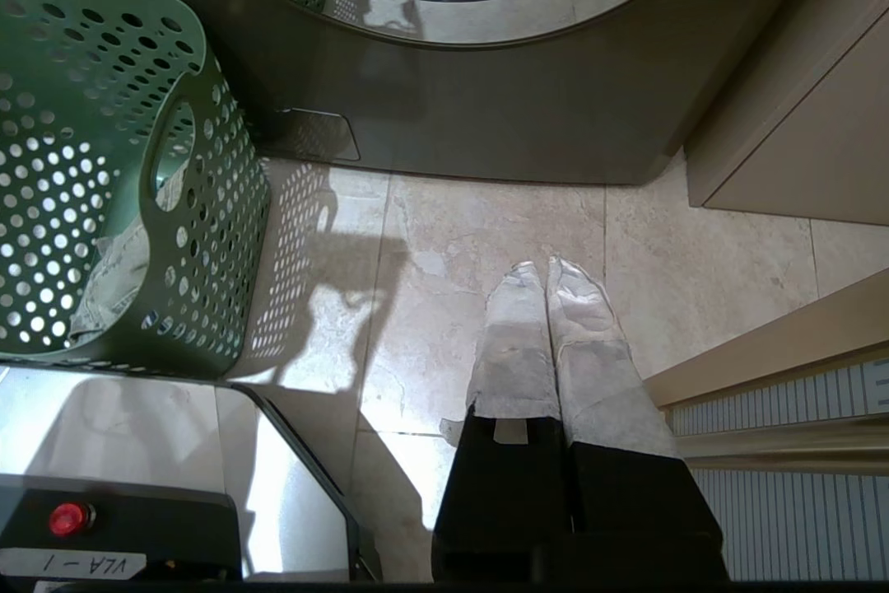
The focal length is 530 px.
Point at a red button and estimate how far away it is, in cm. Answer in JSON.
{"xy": [74, 515], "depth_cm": 44.0}
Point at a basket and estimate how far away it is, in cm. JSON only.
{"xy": [104, 108], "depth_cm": 67.2}
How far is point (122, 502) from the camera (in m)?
0.463
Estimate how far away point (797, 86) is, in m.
0.561
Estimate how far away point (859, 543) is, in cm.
31.3
